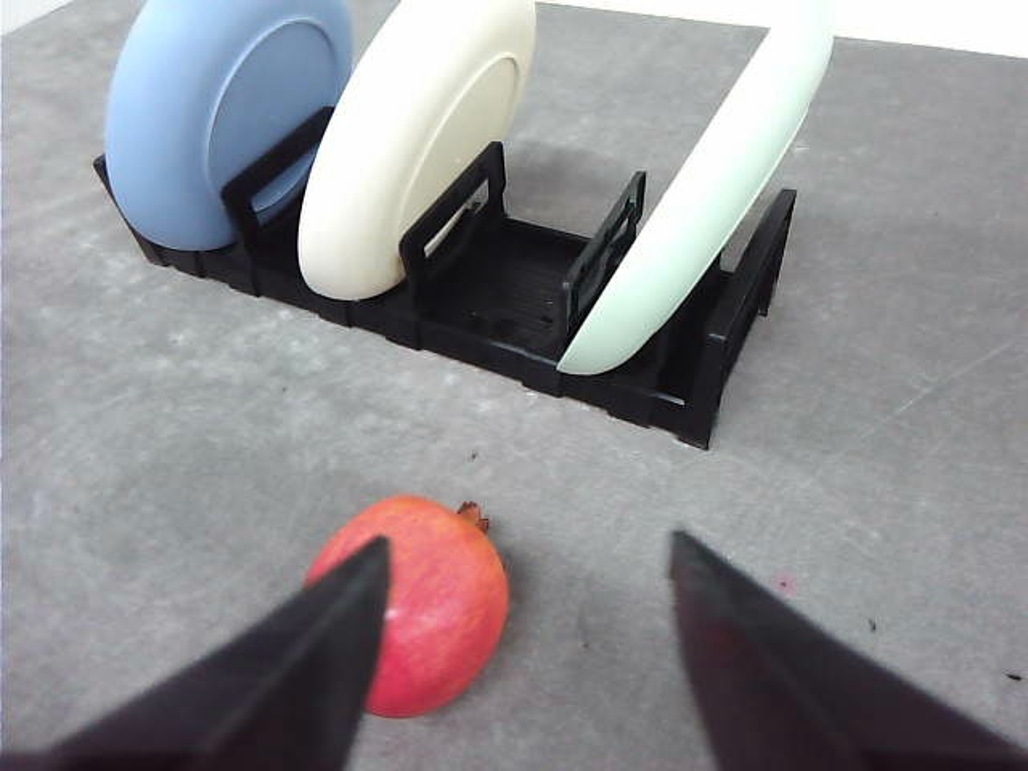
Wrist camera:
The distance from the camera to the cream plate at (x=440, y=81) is 12.2in.
